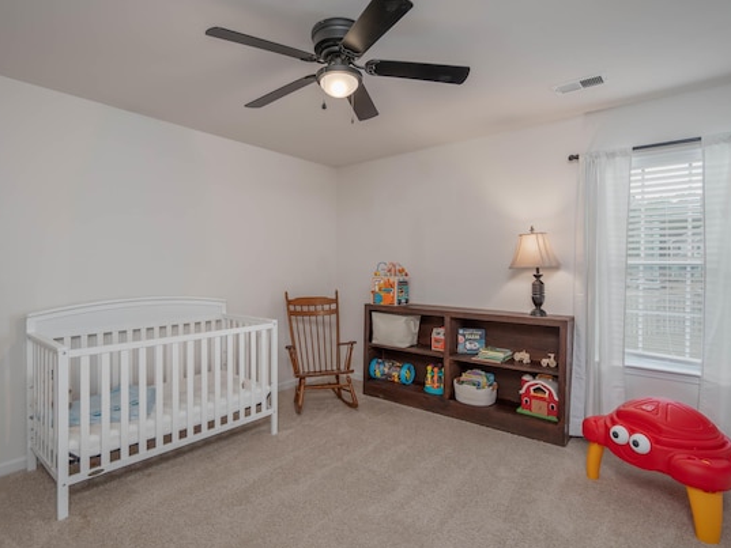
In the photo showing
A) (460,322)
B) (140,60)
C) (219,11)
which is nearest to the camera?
(219,11)

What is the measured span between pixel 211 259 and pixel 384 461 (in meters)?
2.13

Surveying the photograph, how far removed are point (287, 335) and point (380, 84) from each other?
8.36ft

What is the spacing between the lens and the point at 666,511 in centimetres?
204

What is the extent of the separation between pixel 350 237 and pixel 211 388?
220 centimetres

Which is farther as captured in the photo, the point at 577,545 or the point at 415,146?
the point at 415,146

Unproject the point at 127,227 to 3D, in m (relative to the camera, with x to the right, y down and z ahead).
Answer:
(-1.74, -0.34, 2.84)

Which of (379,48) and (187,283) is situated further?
(187,283)

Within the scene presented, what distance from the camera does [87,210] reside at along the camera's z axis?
264cm

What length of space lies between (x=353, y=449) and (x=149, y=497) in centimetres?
121

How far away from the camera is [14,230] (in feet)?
7.71

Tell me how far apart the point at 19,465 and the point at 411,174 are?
3667 mm

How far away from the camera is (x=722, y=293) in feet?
7.95

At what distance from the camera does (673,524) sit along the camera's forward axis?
6.39 feet

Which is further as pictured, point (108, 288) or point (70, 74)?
point (108, 288)

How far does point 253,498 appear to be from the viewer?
6.89ft

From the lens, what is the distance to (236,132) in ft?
10.8

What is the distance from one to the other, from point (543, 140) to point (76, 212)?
3.44m

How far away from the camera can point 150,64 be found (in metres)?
2.16

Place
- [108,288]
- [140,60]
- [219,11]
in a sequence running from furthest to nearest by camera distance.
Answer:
[108,288]
[140,60]
[219,11]

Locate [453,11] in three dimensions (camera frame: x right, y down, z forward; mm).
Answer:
(388, -1158, 1730)

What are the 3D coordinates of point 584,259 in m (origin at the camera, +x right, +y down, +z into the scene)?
(1.59, -0.11, 2.90)

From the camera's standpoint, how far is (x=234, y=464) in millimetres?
2447
